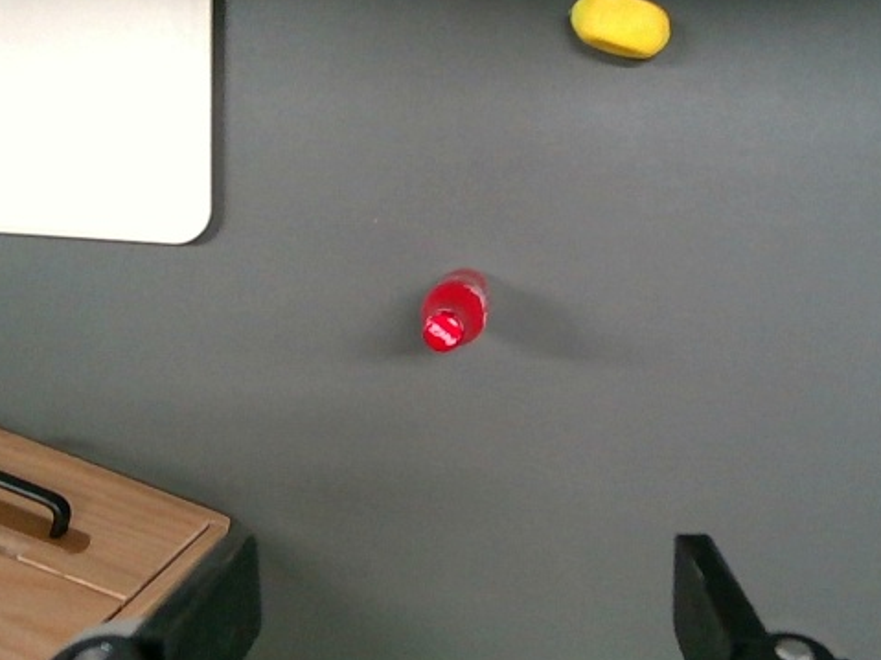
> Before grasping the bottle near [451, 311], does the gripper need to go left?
Yep
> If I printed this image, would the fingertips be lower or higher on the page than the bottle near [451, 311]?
Lower
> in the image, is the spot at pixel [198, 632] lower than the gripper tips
Yep
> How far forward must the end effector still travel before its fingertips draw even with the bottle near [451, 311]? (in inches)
13.8 inches
